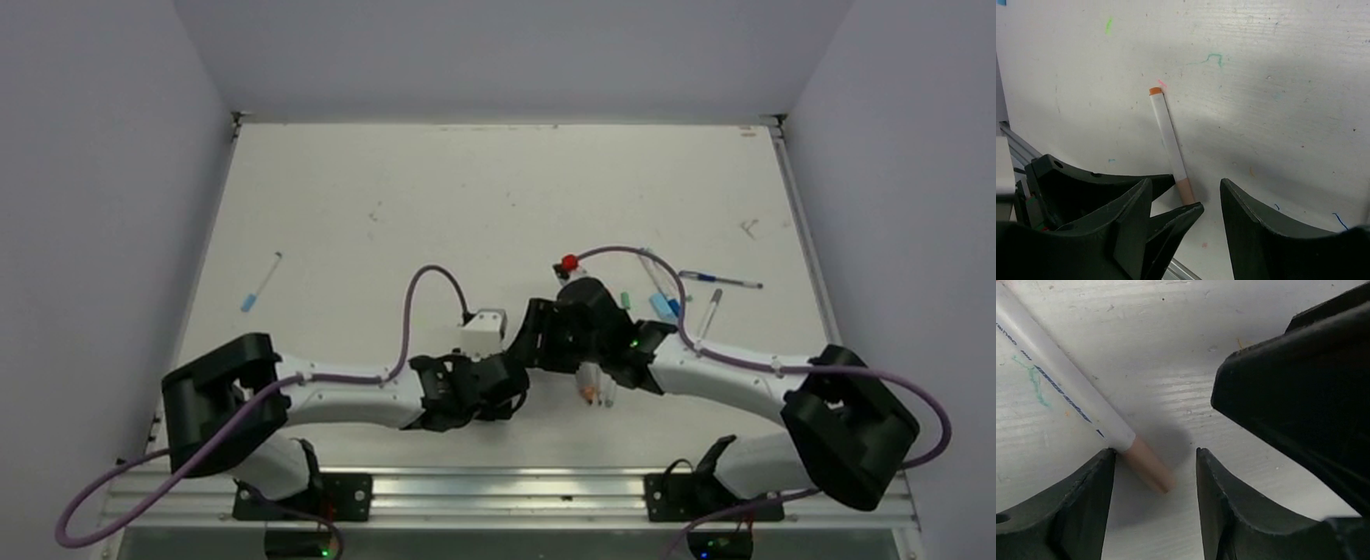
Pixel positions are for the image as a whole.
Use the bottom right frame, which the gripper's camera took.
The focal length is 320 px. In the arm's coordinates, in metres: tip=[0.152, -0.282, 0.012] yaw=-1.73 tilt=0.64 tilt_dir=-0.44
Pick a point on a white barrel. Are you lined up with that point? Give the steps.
White barrel: pixel (1042, 360)
Where the gripper would land if lowered straight down: (1154, 451)
Offset right in the picture: about -0.049 m
Offset up in the picture: about 0.044 m
Picture right, in the arm's axes = (cos(yaw), sin(yaw)) = (cos(-1.73), sin(-1.73)) = (-0.159, -0.987)
Picture up, in the arm's axes = (-sin(yaw), cos(yaw)) = (0.987, -0.159)
Move = offset right * picture right + offset up * picture up = -0.049 * (-0.159, -0.987) + 0.044 * (0.987, -0.159) = (0.051, 0.041) m
Goal = tip + move = (0.152, -0.282) + (0.051, 0.041) = (0.203, -0.241) m
Distance to move = sqrt(0.051^2 + 0.041^2) = 0.065 m
Lined up (within 0.02 m)? 0.065 >= 0.02, so no
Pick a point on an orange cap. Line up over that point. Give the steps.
Orange cap: pixel (1148, 464)
Where the gripper would land if lowered straight down: (1154, 451)
Offset right in the picture: about -0.003 m
Offset up in the picture: about -0.007 m
Picture right, in the arm's axes = (cos(yaw), sin(yaw)) = (cos(-1.73), sin(-1.73)) = (-0.159, -0.987)
Picture up, in the arm's axes = (-sin(yaw), cos(yaw)) = (0.987, -0.159)
Move = offset right * picture right + offset up * picture up = -0.003 * (-0.159, -0.987) + (-0.007) * (0.987, -0.159) = (-0.006, 0.004) m
Goal = tip + move = (0.152, -0.282) + (-0.006, 0.004) = (0.146, -0.278) m
Distance to move = sqrt((-0.006)^2 + 0.004^2) = 0.007 m
Lined up to begin with (within 0.02 m)? 0.007 < 0.02, so yes
